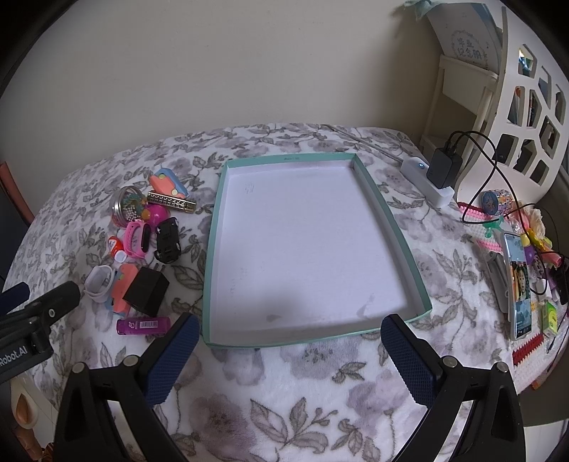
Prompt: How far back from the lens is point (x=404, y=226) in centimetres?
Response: 29.4 centimetres.

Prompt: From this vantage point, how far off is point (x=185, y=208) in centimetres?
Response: 30.4 centimetres.

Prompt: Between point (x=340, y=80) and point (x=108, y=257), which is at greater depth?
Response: Point (x=340, y=80).

